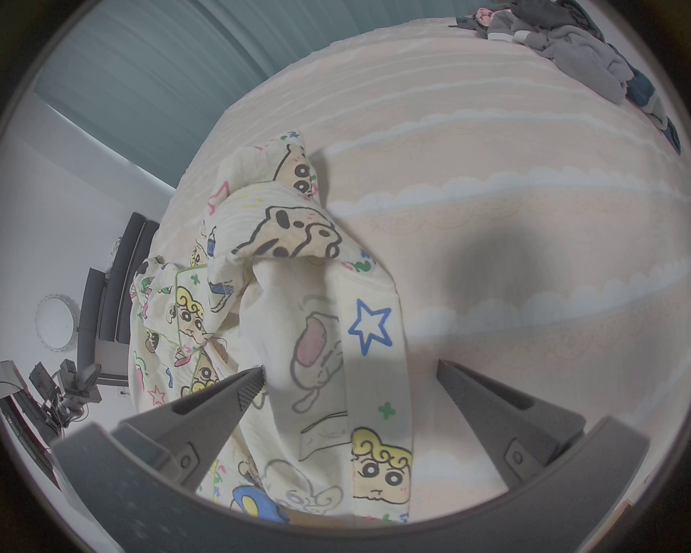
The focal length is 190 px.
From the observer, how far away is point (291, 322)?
0.227 feet

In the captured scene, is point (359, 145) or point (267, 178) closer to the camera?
point (267, 178)

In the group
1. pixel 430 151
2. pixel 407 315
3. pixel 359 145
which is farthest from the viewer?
pixel 359 145

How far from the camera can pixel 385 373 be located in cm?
8.3

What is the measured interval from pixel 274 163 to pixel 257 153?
1.3 centimetres

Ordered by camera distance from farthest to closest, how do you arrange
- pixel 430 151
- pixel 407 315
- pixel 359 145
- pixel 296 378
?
1. pixel 359 145
2. pixel 430 151
3. pixel 407 315
4. pixel 296 378

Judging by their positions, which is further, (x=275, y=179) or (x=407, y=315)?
(x=275, y=179)

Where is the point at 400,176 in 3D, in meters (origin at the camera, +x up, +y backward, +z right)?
(0.068, -0.114, 0.037)

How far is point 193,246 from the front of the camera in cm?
21.9

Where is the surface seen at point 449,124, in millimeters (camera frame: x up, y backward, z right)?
(120, -109, 82)

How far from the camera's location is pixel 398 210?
0.107 m

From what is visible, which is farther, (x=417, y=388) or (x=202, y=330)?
(x=202, y=330)

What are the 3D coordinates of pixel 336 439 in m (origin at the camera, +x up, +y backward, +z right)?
(-0.077, -0.071, -0.004)

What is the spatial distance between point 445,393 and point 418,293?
5.0cm

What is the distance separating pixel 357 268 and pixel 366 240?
28 mm

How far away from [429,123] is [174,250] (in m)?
0.416

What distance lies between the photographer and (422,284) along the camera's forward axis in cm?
9.0

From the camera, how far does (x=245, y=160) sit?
0.329 ft

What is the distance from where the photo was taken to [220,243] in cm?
7.7

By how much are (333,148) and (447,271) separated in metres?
0.147

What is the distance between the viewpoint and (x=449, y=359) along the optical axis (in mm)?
75

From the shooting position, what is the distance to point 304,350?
0.071 meters

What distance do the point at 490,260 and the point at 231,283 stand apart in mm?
130
